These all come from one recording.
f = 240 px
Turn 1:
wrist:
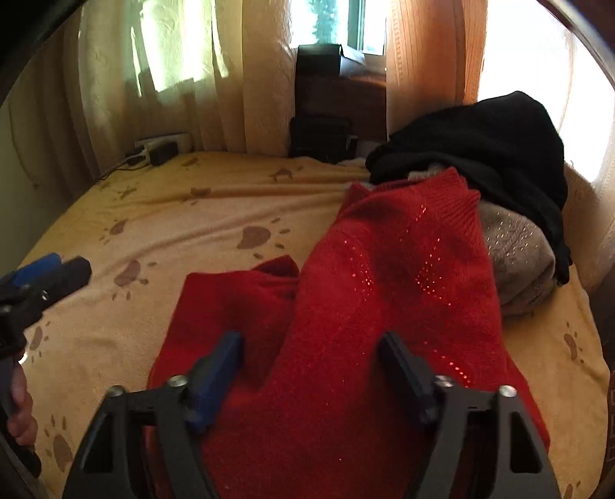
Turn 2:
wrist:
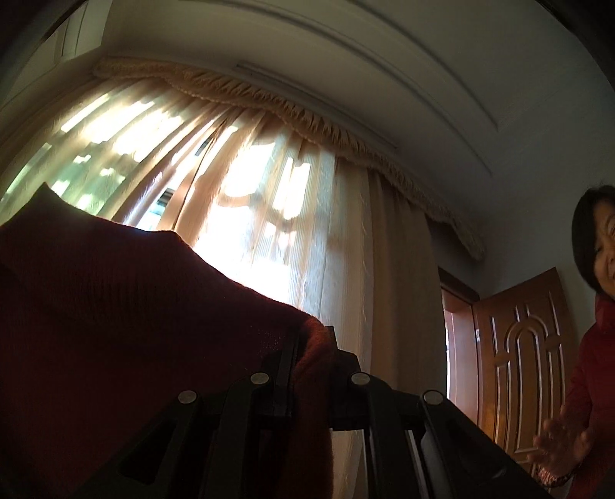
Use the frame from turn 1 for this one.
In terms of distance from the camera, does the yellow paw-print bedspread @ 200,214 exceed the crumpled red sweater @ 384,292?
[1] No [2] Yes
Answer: [2]
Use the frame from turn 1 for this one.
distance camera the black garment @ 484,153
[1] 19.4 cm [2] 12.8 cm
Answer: [1]
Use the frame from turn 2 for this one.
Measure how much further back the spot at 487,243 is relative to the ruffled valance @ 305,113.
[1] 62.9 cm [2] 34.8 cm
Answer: [1]
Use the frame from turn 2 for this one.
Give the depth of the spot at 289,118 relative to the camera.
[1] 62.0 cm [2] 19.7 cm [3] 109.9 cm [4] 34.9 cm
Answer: [3]
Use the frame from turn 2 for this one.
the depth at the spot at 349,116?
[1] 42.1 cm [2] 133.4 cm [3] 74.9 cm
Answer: [2]
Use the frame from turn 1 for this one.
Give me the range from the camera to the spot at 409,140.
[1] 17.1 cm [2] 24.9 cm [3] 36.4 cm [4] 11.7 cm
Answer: [2]
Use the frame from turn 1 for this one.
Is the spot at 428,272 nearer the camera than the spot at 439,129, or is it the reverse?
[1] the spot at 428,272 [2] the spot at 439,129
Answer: [1]
